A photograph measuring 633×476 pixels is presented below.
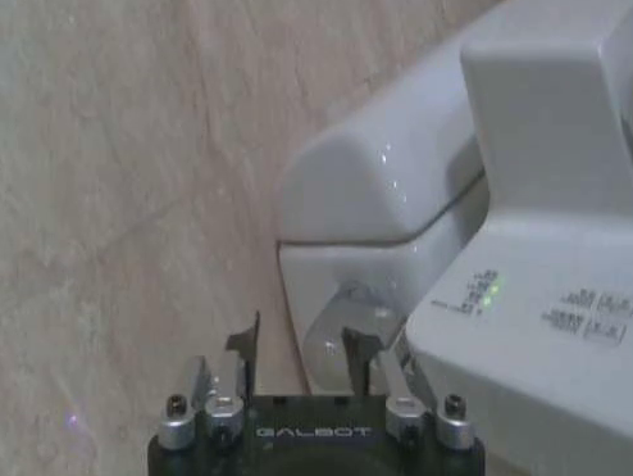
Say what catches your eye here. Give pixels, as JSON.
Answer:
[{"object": "control panel", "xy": [591, 341]}]

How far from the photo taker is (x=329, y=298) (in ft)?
1.124

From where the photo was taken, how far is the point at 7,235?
10.00 inches

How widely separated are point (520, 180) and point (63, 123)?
0.303 m

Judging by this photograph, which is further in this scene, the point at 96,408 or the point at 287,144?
the point at 287,144

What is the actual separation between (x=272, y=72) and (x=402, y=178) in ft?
0.484

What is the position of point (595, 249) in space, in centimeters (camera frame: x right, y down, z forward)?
(14.0, 0.4, 21.9)

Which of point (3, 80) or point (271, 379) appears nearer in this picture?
point (3, 80)

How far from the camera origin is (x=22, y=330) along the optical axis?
0.833 feet

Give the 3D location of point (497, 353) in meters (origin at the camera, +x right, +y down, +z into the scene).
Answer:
(0.082, 0.039, 0.196)

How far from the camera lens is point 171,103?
33.1 centimetres

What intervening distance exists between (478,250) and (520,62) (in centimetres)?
8.2

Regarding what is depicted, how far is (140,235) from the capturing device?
306 millimetres

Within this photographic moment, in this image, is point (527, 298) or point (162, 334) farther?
point (162, 334)

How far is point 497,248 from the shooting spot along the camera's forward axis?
0.248 metres

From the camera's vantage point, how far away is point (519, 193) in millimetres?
249

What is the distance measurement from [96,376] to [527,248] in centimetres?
27.8

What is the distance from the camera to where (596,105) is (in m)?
0.206
